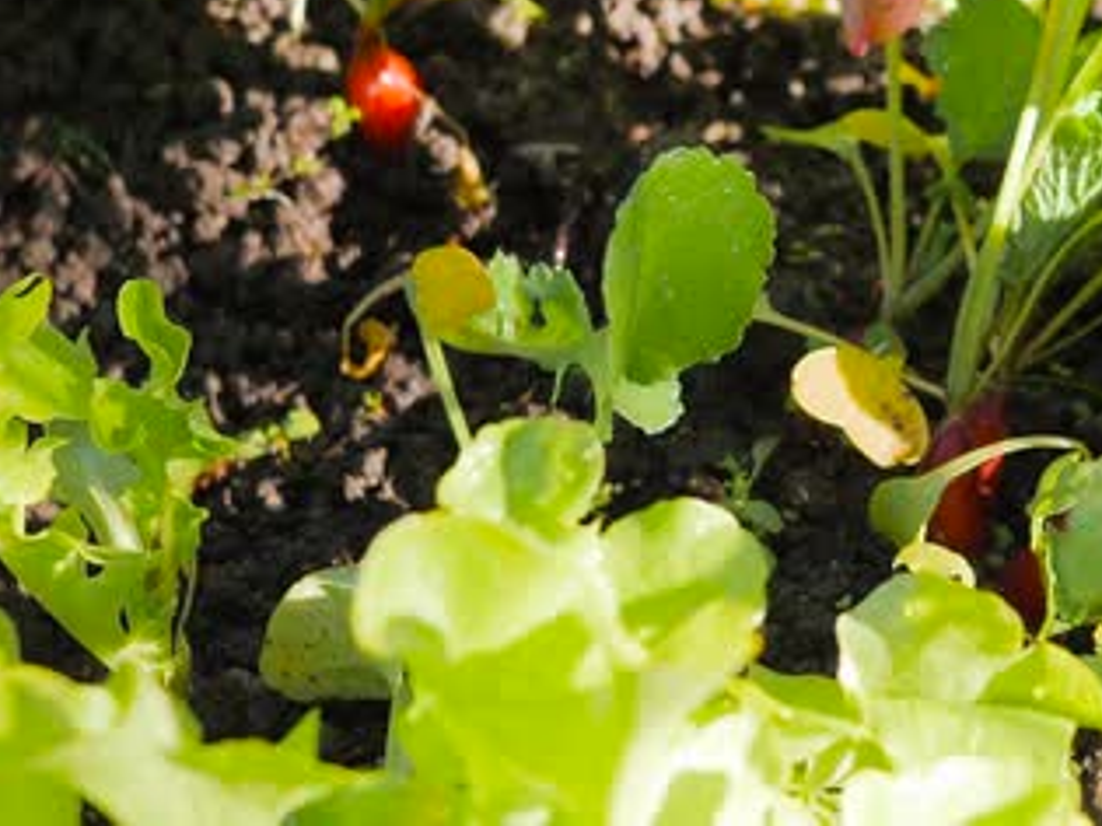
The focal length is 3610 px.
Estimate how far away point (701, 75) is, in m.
0.562
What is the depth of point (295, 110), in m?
0.542
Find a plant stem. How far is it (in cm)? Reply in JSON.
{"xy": [1016, 187], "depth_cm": 48.7}
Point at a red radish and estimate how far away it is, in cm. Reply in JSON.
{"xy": [970, 488], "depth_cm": 47.3}
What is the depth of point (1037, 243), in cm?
48.8
